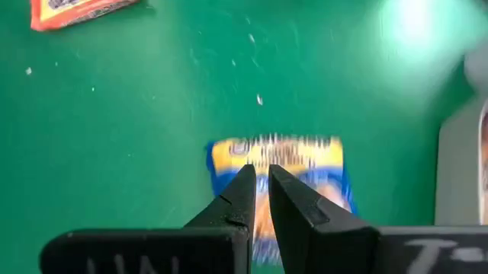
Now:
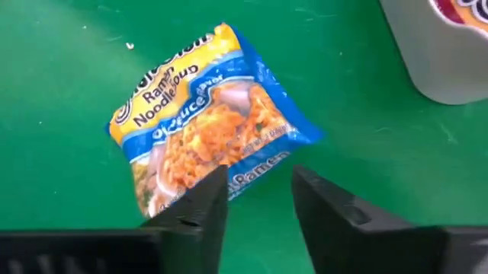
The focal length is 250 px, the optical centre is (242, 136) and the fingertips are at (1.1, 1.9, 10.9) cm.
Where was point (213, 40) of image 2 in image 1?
[329, 149]
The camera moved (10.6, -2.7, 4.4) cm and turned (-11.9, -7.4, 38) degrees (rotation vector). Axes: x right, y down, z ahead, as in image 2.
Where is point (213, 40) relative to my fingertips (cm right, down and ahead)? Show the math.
Same point in image 1: (329, 149)
Lens distortion: small
Corrected for the turn = (329, 149) rotated by (11.9, 7.4, -38) degrees = (339, 27)
Disparity in x = 339 - 213 = 126 px
Pixels from centre = 339 - 242 = 97 px
Depth = (focal length * move right - pixels from centre * move ahead) / disparity = (250 * 10.6 - 97 * 4.4) / 126 = (2650 - 426.8) / 126 = 2223.2 / 126 = 17.6 cm
Right of the camera = (x - centre x) * depth / focal length = (213 - 242) * 17.6 / 250 = -2.0 cm
Down from the camera = (y - centre y) * depth / focal length = (40 - 136) * 17.6 / 250 = -6.8 cm
From the fingertips = (right, down, depth) - fingertips = (-2.0, -6.8, 17.6) - (1.1, 1.9, 10.9) = (-3.1, -8.7, 6.7) cm
Is that point where the fingertips would close? no
